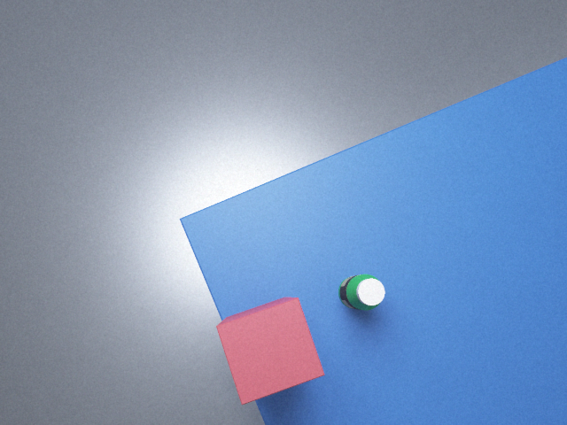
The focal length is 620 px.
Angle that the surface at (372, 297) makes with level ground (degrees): 0
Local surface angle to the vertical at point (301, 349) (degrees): 90
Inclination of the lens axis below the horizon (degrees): 82
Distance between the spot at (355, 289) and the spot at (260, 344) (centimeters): 18.4
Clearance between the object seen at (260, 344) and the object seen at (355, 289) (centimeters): 6.7
